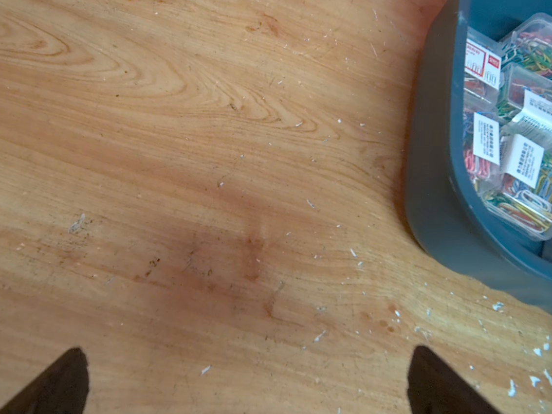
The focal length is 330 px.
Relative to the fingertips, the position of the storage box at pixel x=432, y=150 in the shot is higher.
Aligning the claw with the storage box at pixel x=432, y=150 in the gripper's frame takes 10.5 centimetres right and 1.8 centimetres up.
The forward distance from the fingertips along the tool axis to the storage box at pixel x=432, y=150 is 11.1 centimetres.
